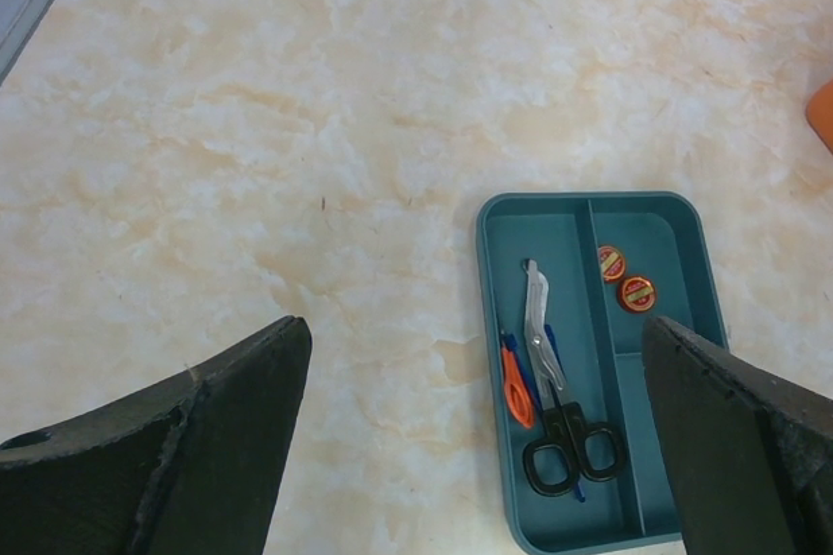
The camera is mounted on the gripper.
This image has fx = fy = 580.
[request] Suppose the scissors located at (569, 431) gets nudged to the right in the picture; would it end up more centred?
[reply] no
[request] Which side, left or right, should the arm veer to avoid clipping the scissors located at (569, 431)?
[reply] left
